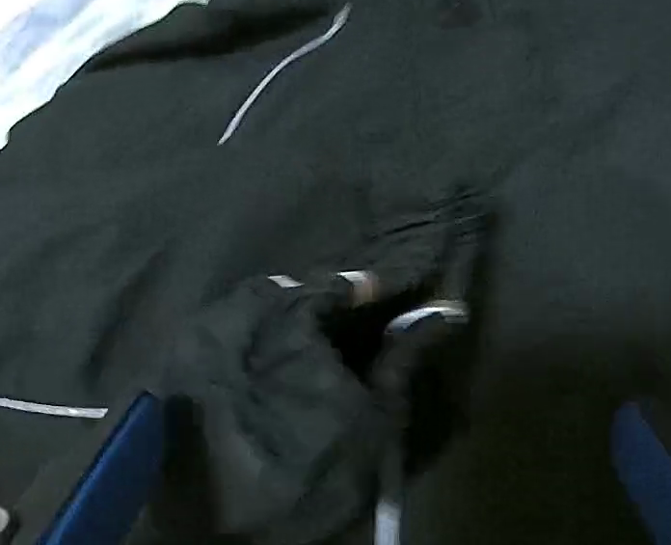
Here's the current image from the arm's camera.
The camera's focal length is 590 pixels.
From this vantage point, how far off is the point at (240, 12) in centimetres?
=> roughly 22.7 centimetres
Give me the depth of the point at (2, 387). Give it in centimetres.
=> roughly 19.5 centimetres
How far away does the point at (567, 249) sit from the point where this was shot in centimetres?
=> roughly 14.5 centimetres
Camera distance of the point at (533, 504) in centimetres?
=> roughly 12.3 centimetres
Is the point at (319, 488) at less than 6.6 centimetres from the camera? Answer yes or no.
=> no
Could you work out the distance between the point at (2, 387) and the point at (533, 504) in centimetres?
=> roughly 18.5 centimetres
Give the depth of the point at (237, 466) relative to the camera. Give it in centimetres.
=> roughly 12.0 centimetres
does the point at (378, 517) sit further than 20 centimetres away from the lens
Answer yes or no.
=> no
